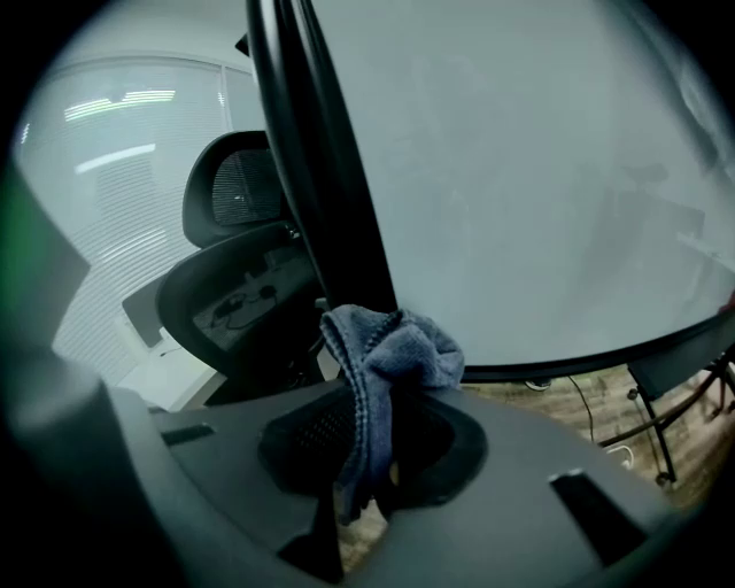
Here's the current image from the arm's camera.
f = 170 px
Q: Which one is closer to the lens, the point at column 269, row 255 or the point at column 234, row 264, in this image? Format: JSON
A: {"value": "point at column 234, row 264"}
Q: Pick the farther one: the point at column 276, row 253 or the point at column 221, row 263. Format: JSON
A: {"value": "point at column 276, row 253"}
Q: Report the depth value at the point at column 234, row 183. Answer in centimeters. Format: JSON
A: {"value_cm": 74.4}
Q: Measure the point at column 276, row 253 to the point at column 221, row 263, straight line. Answer in centimeters. Format: JSON
A: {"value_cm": 9.7}
Q: How far apart, point to point, are the point at column 269, row 255 and the point at column 234, row 183 (centimeters)? Format: JSON
A: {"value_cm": 98.0}
